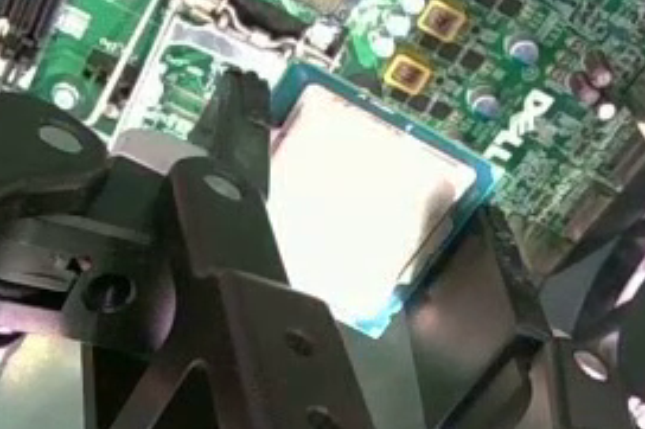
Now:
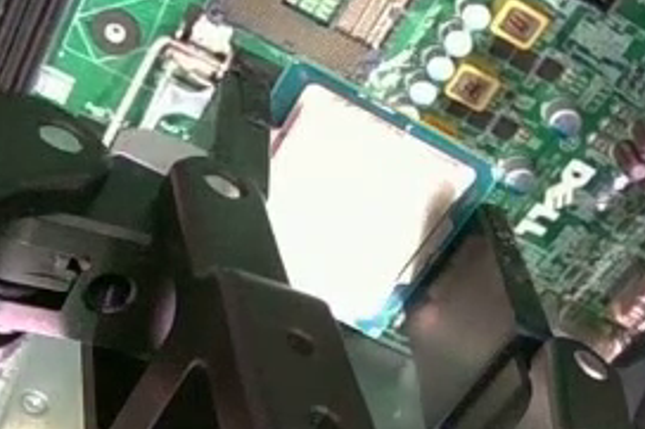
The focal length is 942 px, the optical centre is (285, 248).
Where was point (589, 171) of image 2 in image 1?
[548, 100]
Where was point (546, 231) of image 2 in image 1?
[511, 156]
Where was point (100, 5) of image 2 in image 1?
out of view
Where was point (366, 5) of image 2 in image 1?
out of view
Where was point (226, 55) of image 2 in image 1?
out of view
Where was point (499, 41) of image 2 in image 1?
out of view
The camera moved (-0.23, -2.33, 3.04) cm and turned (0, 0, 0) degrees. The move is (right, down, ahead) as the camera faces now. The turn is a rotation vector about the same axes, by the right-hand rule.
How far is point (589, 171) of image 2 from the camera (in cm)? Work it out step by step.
In image 1: (548, 100)
Lens distortion: small
Without the rotation = (548, 100) rotated by (0, 0, 0) degrees = (548, 100)
Shift in y = 100 - 171 = -71 px
Pixels from centre = 100 - 248 = -148 px
Depth = (focal length · move down - pixels from centre · move ahead) / shift = (942 · (-2.33) - (-148) · 3.04) / (-71) = (-2194.86 - (-449.92)) / (-71) = -1744.94 / (-71) = 24.6 cm
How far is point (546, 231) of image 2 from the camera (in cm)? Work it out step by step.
In image 1: (511, 156)
Lens distortion: small
Without the rotation = (511, 156) rotated by (0, 0, 0) degrees = (511, 156)
Shift in y = 156 - 231 = -75 px
Pixels from centre = 156 - 248 = -92 px
Depth = (focal length · move down - pixels from centre · move ahead) / shift = (942 · (-2.33) - (-92) · 3.04) / (-75) = (-2194.86 - (-279.68)) / (-75) = -1915.18 / (-75) = 25.5 cm
